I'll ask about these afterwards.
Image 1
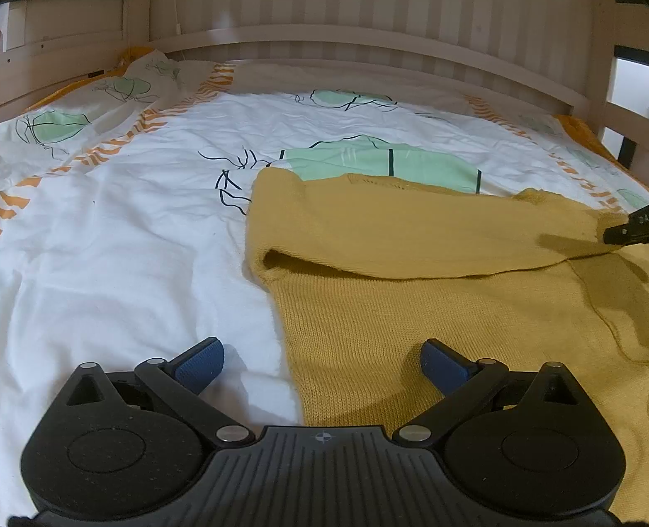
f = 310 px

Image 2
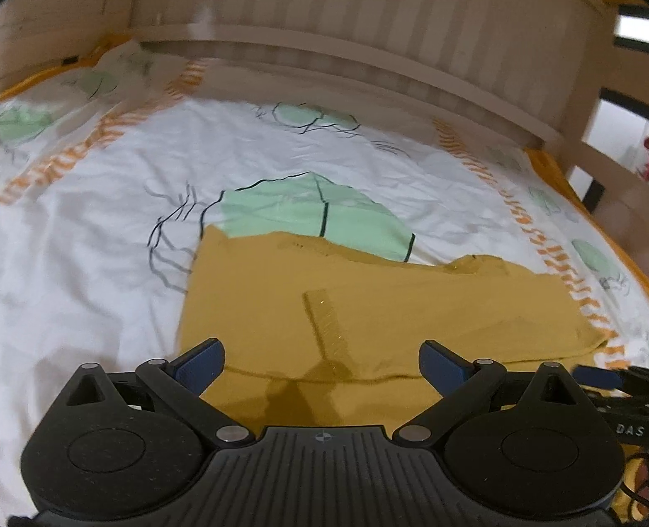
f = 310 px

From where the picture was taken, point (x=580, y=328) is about 27.3 centimetres away.
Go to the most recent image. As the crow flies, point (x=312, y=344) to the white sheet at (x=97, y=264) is 18.1 centimetres.
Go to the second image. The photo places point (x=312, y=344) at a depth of 19.6 centimetres.
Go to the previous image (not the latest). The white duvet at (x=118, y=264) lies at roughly 15.0 centimetres from the camera.
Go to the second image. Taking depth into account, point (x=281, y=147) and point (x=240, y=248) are 30.0 centimetres apart.
